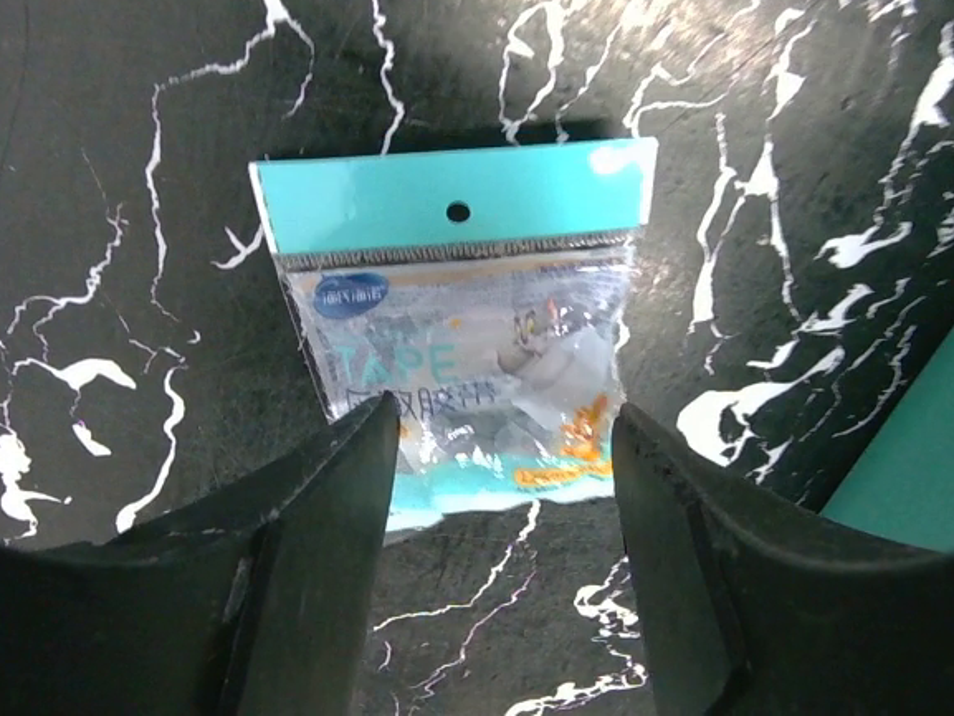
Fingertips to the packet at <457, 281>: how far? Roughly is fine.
I estimate 33 mm.
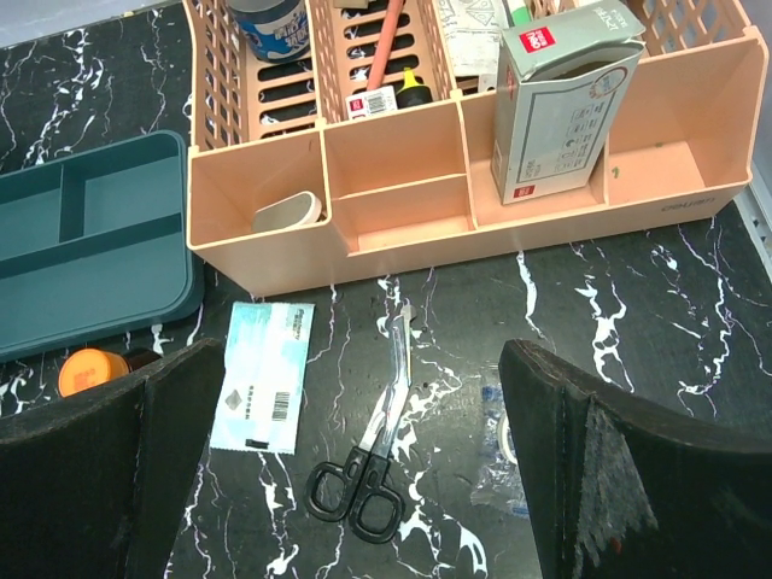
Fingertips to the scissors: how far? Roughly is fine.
I estimate 170 mm.
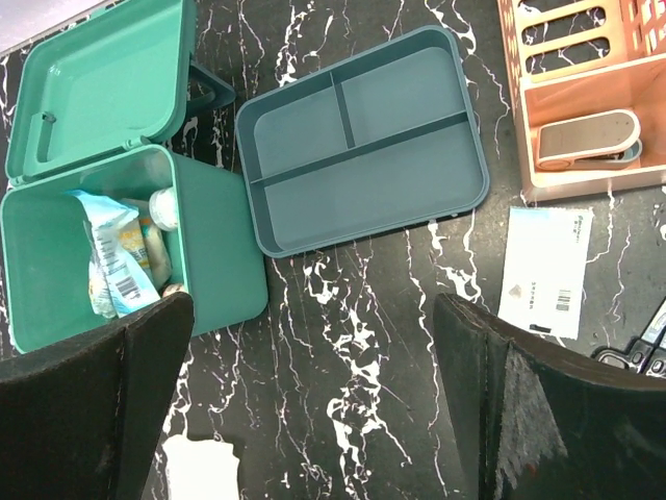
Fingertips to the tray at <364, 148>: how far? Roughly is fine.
I estimate 247 mm.
